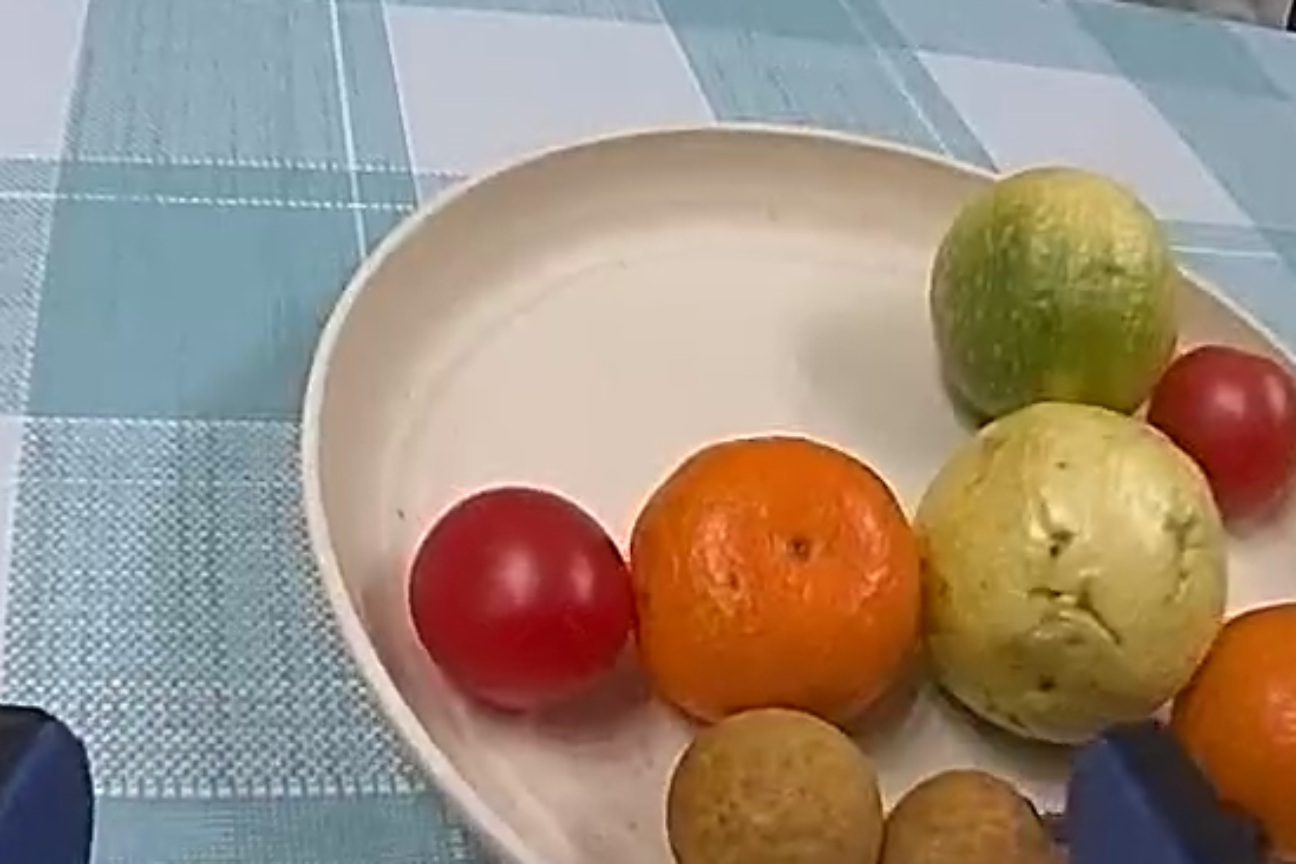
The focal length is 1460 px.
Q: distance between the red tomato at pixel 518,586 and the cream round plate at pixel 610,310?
roughly 3.6 inches
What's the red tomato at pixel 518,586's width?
1.1 inches, roughly.
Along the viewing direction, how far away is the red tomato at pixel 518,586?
7.3 inches or so.
